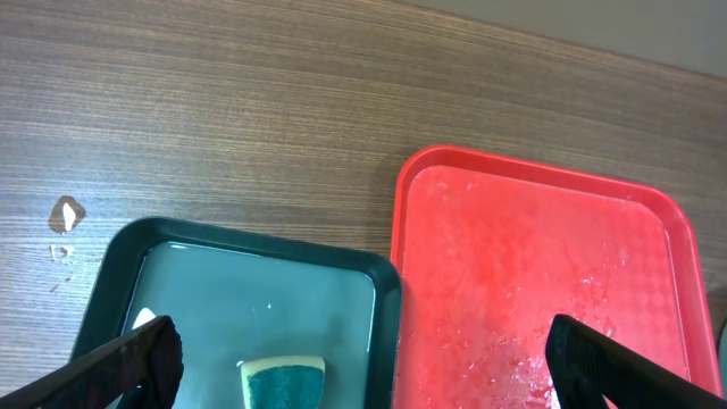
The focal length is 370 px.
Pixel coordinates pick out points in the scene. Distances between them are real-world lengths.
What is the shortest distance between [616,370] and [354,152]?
0.27 m

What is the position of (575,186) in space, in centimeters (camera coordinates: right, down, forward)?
(20.3, -1.7, 35.2)

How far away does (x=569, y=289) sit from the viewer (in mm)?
322

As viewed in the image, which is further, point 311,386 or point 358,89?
point 358,89

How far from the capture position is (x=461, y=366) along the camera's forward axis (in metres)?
0.28

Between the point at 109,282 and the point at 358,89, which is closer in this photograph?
the point at 109,282

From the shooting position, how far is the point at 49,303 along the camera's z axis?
0.24 meters

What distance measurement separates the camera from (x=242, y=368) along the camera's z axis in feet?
0.77

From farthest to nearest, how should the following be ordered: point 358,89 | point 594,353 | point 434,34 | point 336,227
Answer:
point 434,34
point 358,89
point 336,227
point 594,353

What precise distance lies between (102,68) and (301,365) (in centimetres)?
28.1

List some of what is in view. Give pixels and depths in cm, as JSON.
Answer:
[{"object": "tray", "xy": [545, 283], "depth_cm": 31.9}, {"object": "small pale chip", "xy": [66, 213], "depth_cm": 26.0}, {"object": "sponge", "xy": [282, 381], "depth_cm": 22.9}]

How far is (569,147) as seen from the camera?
0.37 metres

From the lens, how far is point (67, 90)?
28.6 cm

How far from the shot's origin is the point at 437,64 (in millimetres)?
367

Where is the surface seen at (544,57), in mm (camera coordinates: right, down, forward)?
(198, -162, 401)

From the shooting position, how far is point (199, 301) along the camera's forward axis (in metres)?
0.26

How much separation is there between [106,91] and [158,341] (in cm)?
28.6

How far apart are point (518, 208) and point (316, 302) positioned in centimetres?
19.8
